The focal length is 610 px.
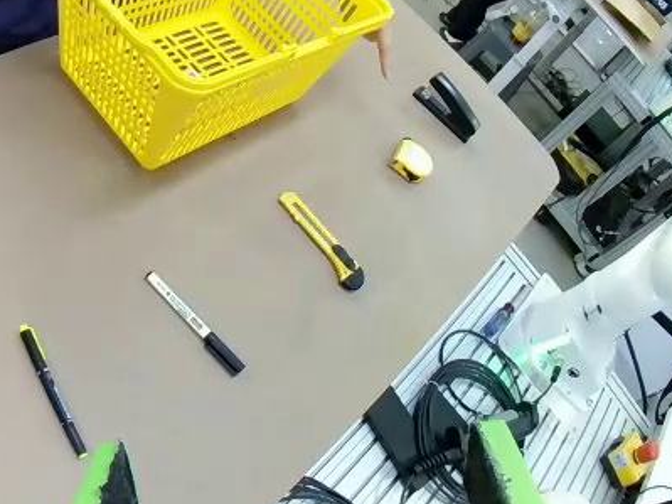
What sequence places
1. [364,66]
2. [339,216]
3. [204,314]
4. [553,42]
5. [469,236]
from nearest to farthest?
[204,314] → [339,216] → [469,236] → [364,66] → [553,42]

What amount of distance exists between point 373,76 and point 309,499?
2.107 feet

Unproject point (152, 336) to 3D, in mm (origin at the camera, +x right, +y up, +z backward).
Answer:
(-179, -83, -575)

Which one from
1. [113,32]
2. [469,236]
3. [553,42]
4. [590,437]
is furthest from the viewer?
[553,42]

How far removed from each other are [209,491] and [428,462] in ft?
1.243

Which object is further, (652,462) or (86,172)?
(652,462)

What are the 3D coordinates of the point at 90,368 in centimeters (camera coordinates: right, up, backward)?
(-22.7, -10.9, -52.8)

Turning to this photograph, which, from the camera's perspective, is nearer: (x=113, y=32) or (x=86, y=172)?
(x=113, y=32)

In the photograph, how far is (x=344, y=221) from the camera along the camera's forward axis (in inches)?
30.45

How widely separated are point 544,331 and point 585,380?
0.364 feet

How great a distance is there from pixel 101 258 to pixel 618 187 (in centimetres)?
242.7

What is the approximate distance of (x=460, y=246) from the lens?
33.80 inches

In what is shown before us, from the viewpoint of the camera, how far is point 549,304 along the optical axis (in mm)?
1021

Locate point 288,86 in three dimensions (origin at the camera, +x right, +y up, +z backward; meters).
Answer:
(-0.055, 0.203, -0.733)

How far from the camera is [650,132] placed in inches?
77.74

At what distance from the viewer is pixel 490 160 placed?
1.004 m

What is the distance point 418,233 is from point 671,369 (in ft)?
5.193

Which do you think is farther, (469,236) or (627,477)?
(627,477)

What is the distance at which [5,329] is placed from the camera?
503 mm

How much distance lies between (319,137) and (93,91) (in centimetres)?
31.6

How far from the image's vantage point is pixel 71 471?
47.4 centimetres

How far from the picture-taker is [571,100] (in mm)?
2980

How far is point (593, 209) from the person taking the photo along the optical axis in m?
2.540
